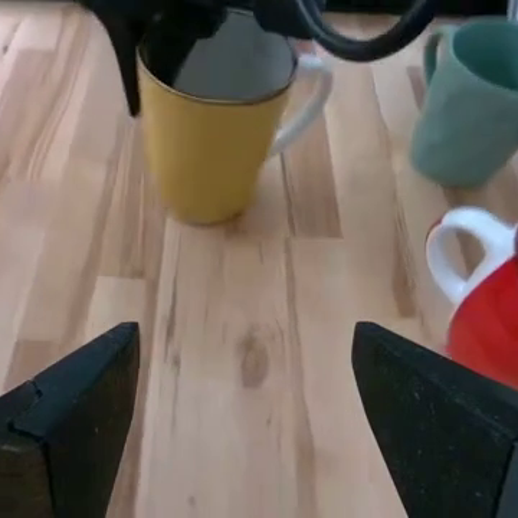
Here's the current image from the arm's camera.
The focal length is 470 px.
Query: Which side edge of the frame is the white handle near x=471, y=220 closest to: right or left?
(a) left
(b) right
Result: b
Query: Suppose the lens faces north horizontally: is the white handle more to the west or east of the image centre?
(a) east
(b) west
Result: a
